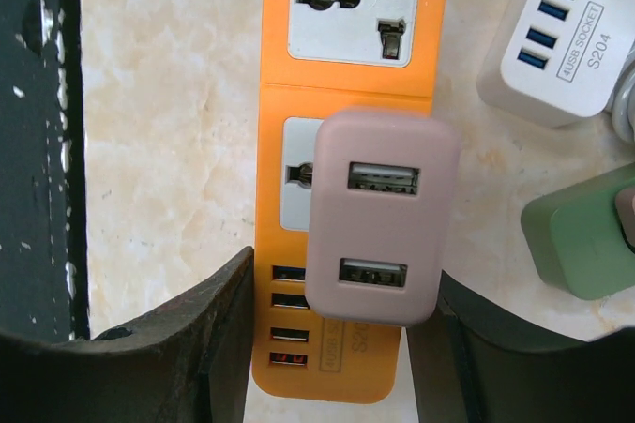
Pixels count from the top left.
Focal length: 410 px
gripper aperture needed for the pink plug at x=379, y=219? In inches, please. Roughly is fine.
Around 1 inch across.
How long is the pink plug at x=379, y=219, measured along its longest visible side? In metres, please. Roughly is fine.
Roughly 0.05 metres.
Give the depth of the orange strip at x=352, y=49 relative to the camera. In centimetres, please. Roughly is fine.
Approximately 11 centimetres.
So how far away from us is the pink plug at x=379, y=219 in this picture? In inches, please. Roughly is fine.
Its depth is about 3 inches.
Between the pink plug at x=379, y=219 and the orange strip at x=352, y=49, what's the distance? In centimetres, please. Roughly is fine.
~5 centimetres
